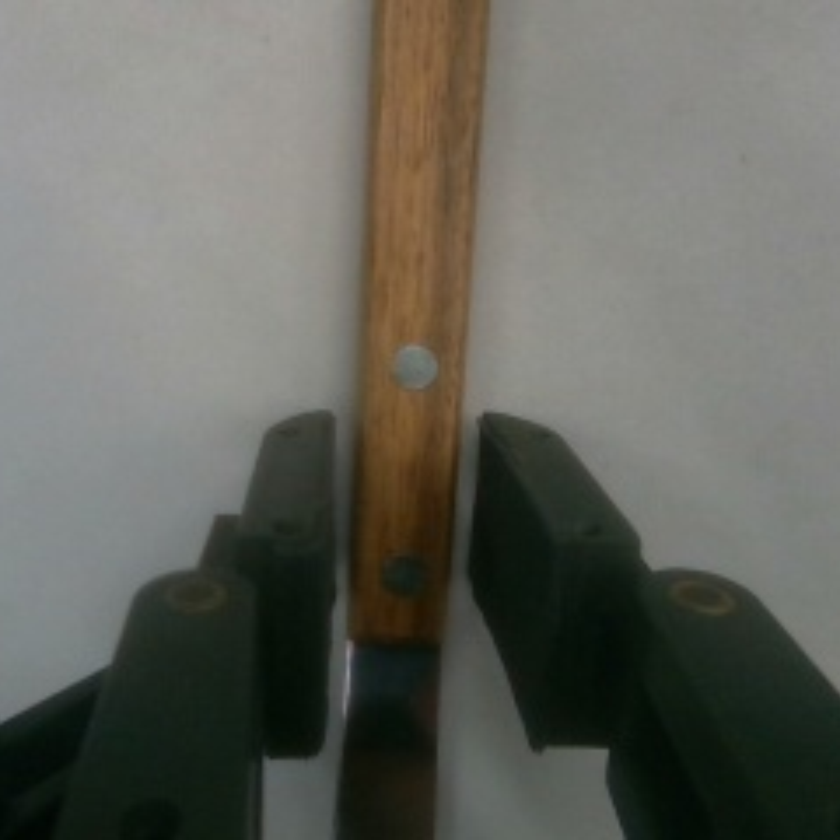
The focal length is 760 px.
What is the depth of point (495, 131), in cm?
11.3
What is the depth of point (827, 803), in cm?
4.6
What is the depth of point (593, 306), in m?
0.113
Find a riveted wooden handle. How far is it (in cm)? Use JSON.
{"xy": [414, 593], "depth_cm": 8.6}
